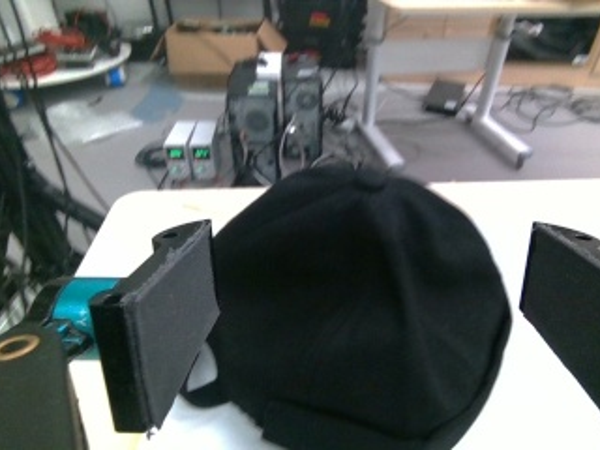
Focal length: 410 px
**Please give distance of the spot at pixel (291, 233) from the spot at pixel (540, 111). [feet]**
Looks like 8.0 feet.

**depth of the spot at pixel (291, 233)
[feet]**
I'd estimate 0.7 feet.

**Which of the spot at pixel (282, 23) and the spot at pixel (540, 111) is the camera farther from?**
My answer is the spot at pixel (282, 23).

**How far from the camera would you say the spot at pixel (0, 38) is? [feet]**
I'd say 7.4 feet.

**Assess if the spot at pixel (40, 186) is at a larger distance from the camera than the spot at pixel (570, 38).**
nope

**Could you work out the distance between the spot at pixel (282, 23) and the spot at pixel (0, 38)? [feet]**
About 4.9 feet apart.

